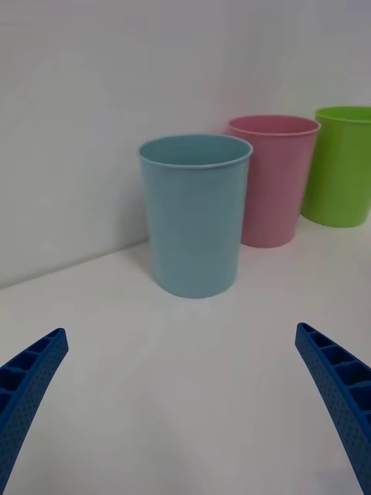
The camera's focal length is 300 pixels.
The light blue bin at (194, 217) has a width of 14.2 cm.
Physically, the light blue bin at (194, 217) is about 26.7 cm in length.
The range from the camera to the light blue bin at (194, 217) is 40.8 cm.
